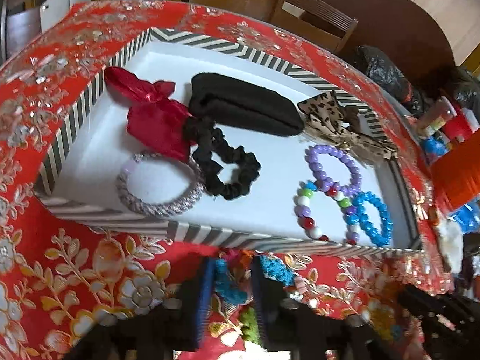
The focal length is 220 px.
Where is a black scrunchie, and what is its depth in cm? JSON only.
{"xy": [202, 131], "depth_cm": 12.4}
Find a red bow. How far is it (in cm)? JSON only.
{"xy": [155, 117], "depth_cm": 11.9}
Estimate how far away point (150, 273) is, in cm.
11.6
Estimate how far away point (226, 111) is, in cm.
16.3
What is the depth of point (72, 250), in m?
0.104
